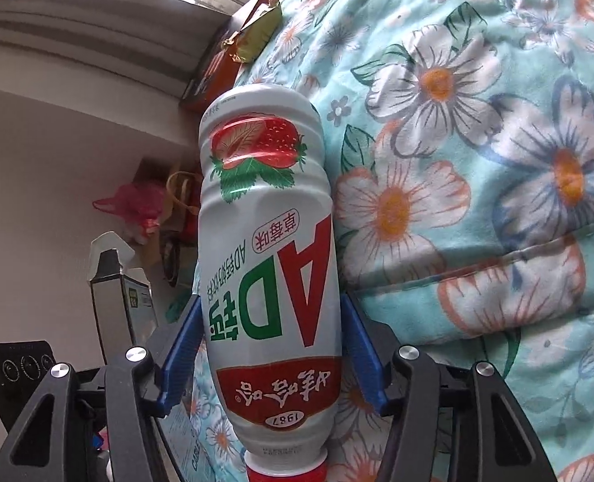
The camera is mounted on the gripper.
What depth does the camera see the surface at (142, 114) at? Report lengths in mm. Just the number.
949
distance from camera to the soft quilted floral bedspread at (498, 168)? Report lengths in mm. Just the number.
72
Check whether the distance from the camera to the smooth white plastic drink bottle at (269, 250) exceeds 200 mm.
no
